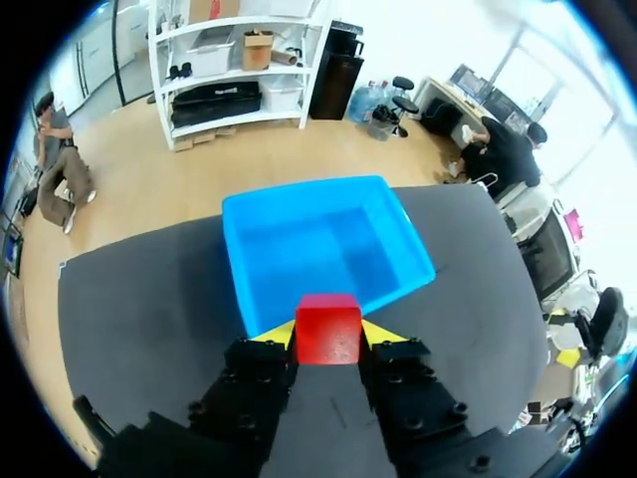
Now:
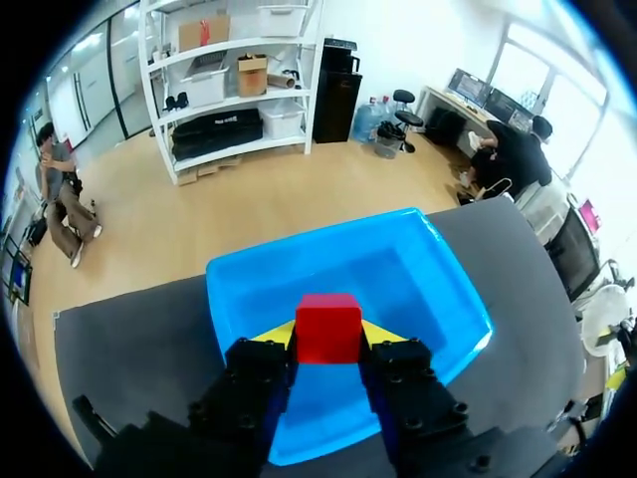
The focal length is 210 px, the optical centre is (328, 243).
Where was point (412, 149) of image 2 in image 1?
[405, 134]
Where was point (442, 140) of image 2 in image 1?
[436, 130]
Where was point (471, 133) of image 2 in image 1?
[465, 127]
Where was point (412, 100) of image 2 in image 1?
[411, 87]
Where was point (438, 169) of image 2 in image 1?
[428, 156]
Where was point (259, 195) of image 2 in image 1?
[252, 164]
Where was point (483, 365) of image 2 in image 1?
[435, 318]
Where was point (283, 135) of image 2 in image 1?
[280, 109]
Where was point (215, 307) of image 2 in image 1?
[226, 229]
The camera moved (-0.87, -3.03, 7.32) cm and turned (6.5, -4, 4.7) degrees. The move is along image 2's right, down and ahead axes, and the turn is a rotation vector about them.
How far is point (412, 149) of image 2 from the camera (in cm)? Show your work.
Match in image 1: (405, 134)
Lens distortion: too large to triangulate
Estimated depth ≈ 192.4 cm
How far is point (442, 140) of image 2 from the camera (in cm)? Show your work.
Match in image 1: (436, 130)
Lens distortion: too large to triangulate
Estimated depth ≈ 216.4 cm
